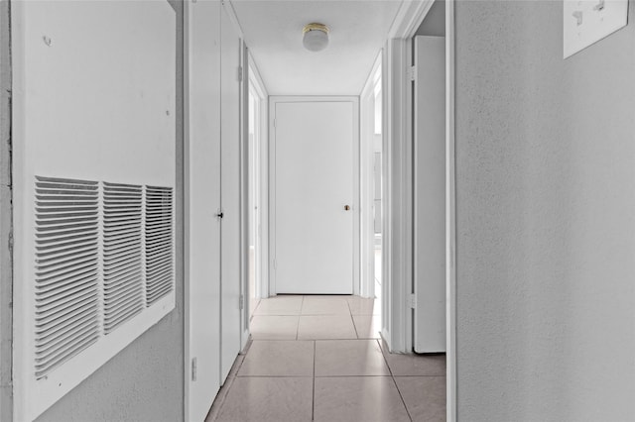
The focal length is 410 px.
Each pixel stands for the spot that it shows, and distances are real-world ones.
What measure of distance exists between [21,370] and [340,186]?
369 cm

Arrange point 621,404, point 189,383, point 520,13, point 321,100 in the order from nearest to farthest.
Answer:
point 621,404
point 520,13
point 189,383
point 321,100

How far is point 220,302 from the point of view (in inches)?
82.0

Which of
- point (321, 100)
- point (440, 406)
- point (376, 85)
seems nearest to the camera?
point (440, 406)

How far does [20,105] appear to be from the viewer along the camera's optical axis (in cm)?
67

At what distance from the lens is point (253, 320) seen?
3.35 m

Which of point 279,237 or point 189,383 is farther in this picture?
point 279,237

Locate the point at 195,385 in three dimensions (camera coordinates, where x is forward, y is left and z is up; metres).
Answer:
(1.64, 0.49, -0.71)

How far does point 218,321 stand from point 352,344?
111 centimetres

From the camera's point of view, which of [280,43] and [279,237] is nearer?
[280,43]

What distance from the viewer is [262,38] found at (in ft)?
9.02

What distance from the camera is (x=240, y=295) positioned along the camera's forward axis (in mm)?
2607

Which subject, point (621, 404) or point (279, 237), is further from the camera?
point (279, 237)

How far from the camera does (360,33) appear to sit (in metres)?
2.67

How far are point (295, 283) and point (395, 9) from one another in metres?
2.81

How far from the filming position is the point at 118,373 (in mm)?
1044

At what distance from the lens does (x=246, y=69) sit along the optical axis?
9.57 ft

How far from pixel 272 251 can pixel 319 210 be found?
0.65 m

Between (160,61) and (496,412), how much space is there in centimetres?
152

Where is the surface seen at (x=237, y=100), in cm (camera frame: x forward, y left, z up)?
(255, 50, 69)

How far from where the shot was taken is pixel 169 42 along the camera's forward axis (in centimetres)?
134

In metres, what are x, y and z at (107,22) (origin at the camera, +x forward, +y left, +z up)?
(0.95, 0.49, 0.44)

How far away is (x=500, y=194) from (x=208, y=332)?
4.42 feet
